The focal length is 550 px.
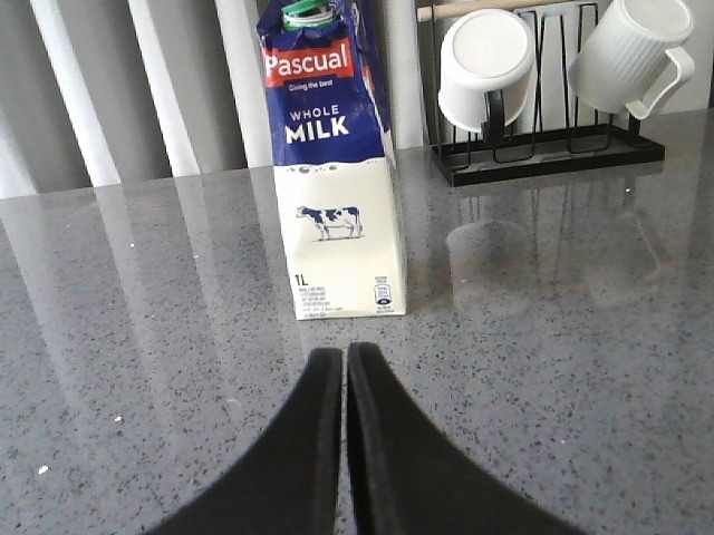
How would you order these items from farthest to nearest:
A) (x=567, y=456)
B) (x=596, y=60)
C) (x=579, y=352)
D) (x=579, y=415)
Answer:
(x=596, y=60)
(x=579, y=352)
(x=579, y=415)
(x=567, y=456)

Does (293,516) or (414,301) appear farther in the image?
(414,301)

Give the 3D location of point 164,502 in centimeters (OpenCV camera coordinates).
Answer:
(-8.5, 11.5, 24.4)

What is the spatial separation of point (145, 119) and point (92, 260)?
0.318 m

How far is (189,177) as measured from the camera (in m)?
0.763

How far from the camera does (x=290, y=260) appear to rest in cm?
35.1

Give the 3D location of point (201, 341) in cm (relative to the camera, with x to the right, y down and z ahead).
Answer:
(-10.4, 6.6, 36.4)

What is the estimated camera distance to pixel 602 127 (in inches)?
26.53

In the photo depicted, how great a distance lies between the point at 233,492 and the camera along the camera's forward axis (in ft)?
0.216

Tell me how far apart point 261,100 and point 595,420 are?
603 millimetres

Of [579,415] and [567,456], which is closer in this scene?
[567,456]

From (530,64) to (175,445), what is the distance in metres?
0.435

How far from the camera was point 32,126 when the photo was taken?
766 mm

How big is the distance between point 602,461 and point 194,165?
0.659m

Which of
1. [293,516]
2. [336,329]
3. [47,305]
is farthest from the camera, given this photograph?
[47,305]

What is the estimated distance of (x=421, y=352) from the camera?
0.323m

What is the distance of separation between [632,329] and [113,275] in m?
0.409

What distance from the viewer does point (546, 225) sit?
0.470 metres

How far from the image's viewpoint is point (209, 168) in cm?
77.7

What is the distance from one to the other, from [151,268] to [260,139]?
324 mm

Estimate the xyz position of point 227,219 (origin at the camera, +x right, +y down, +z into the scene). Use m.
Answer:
(-0.140, -0.026, 0.585)

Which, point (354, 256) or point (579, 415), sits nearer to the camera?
point (579, 415)

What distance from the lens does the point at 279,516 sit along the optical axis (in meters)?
0.062
